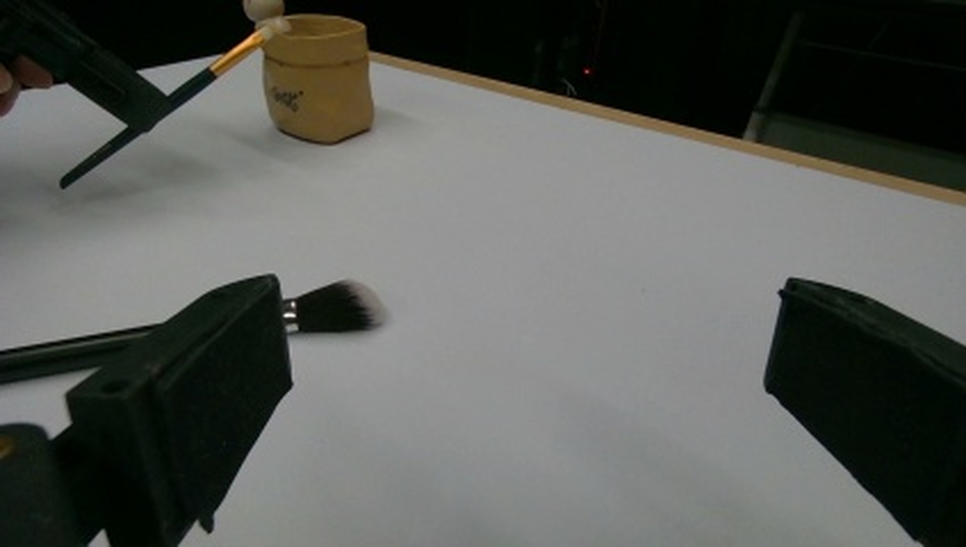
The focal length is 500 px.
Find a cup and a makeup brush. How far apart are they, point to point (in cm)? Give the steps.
Cup: at (317, 85), depth ≈ 35.0 cm
Makeup brush: at (340, 308), depth ≈ 21.0 cm
Gap in the image plane ≈ 15.9 cm
Depth gap = 35.0 − 21.0 = 14.0 cm
Total distance = √(gap in the image plane² + depth gap²) = √(15.9² + 14.0²) = 21.2 cm
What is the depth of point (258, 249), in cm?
26.1
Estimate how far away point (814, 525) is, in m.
0.152
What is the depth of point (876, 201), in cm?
33.2
